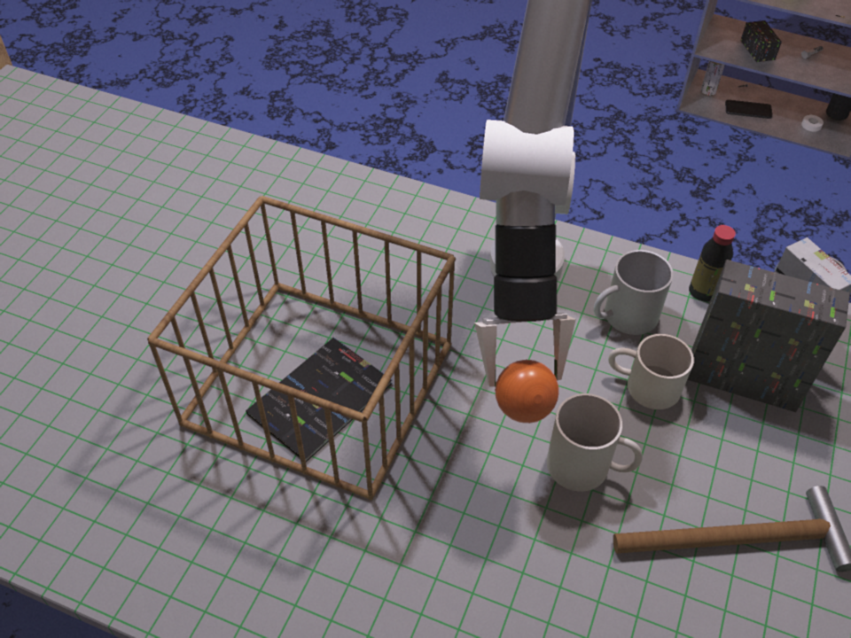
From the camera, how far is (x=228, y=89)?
10.254 ft

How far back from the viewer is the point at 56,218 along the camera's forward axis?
1.55 meters

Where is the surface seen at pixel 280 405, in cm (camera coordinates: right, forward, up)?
(-21.0, 130.0, -12.5)

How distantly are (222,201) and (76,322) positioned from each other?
33.5cm

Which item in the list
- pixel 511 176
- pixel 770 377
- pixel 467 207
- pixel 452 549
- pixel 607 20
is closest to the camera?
pixel 511 176

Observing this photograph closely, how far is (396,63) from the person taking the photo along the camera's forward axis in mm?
3232

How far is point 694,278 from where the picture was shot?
1.43m

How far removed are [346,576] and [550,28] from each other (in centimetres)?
71.3

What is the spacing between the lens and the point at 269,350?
4.514 ft

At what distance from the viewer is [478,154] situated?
2917 millimetres

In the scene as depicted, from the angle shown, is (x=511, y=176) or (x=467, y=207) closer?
(x=511, y=176)

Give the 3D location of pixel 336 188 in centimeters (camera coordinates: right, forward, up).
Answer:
(-16.0, 160.9, 23.4)

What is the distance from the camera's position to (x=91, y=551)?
1165 millimetres

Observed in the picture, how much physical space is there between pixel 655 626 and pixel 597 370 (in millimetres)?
391

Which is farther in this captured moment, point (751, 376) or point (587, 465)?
point (751, 376)

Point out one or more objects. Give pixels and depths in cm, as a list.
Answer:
- hammer (752, 533): 116.2 cm
- mug (632, 302): 134.7 cm

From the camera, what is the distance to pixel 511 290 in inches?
41.52

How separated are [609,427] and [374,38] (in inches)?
97.08
